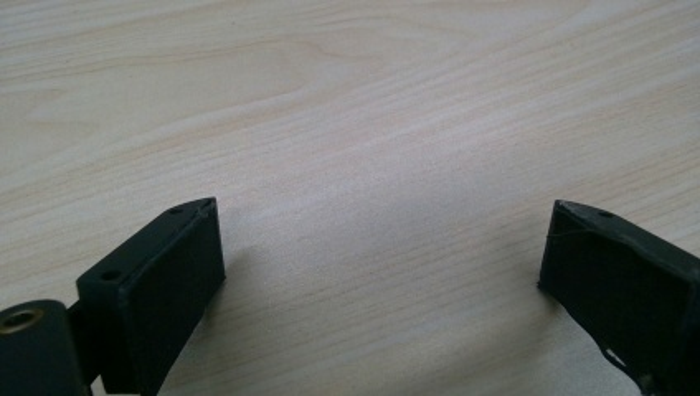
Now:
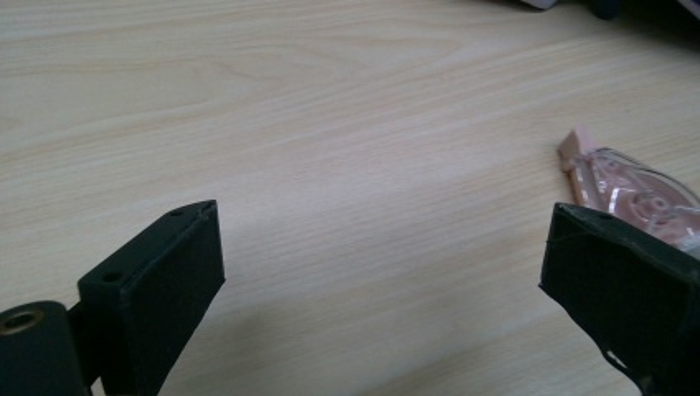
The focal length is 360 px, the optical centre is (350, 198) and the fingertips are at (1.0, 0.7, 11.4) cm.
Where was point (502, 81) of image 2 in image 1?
[650, 43]
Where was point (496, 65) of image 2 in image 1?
[637, 23]
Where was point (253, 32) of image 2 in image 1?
[337, 3]
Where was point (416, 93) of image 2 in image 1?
[546, 65]
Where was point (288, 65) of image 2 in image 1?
[385, 40]
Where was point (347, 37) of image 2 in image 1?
[449, 2]
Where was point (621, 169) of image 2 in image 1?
out of view
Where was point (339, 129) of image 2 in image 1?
[462, 114]
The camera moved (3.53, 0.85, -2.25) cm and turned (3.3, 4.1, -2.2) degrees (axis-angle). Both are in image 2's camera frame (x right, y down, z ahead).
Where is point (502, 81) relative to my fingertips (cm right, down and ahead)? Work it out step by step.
Match in image 1: (650, 43)
Lens distortion: small
Corrected for the turn = (650, 43) rotated by (-3.3, -4.1, 2.2) degrees = (608, 85)
Disparity in x = 608 − 502 = 106 px
Pixels from centre = 608 − 350 = 258 px
Depth = (focal length × move right − pixels from centre × move ahead) / disparity = (360 × 3.53 − 258 × (-2.25)) / 106 = (1270.8 − (-580.5)) / 106 = 1851.3 / 106 = 17.5 cm
Right of the camera = (x − centre x) × depth / focal length = (502 − 350) × 17.5 / 360 = 7.4 cm
Down from the camera = (y − centre y) × depth / focal length = (81 − 198) × 17.5 / 360 = -5.7 cm
From the fingertips = (right, down, depth) − fingertips = (7.4, -5.7, 17.5) − (1.0, 0.7, 11.4) = (6.4, -6.4, 6.1) cm
Between the fingers? no
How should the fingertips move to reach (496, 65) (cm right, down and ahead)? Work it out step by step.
Match in image 1: (637, 23)
Lens distortion: small
Corrected for the turn = (637, 23) rotated by (-3.3, -4.1, 2.2) degrees = (596, 66)
Disparity in x = 596 − 496 = 100 px
Pixels from centre = 596 − 350 = 246 px
Depth = (focal length × move right − pixels from centre × move ahead) / disparity = (360 × 3.53 − 246 × (-2.25)) / 100 = (1270.8 − (-553.5)) / 100 = 1824.3 / 100 = 18.2 cm
Right of the camera = (x − centre x) × depth / focal length = (496 − 350) × 18.2 / 360 = 7.4 cm
Down from the camera = (y − centre y) × depth / focal length = (65 − 198) × 18.2 / 360 = -6.7 cm
From the fingertips = (right, down, depth) − fingertips = (7.4, -6.7, 18.2) − (1.0, 0.7, 11.4) = (6.4, -7.4, 6.8) cm
Between the fingers? no
